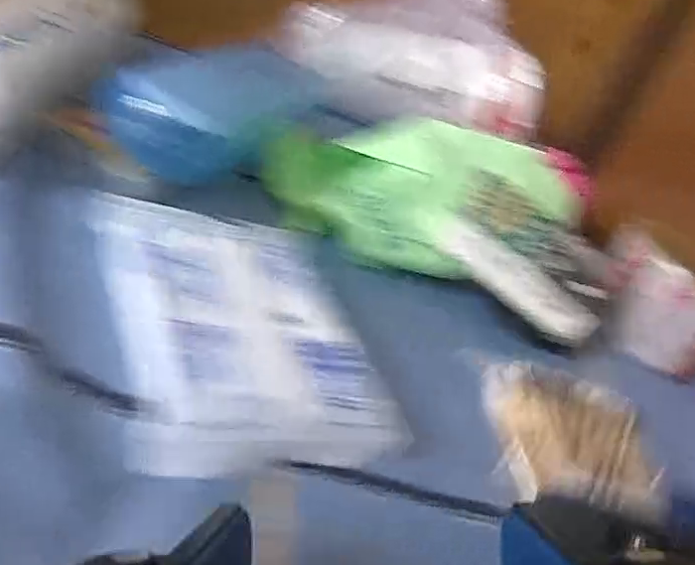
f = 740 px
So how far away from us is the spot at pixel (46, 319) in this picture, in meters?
0.212 m.
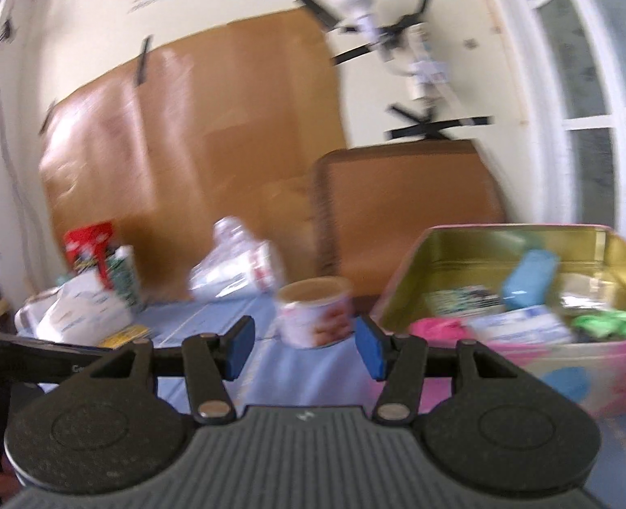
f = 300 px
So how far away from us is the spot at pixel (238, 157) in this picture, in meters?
0.545 m.
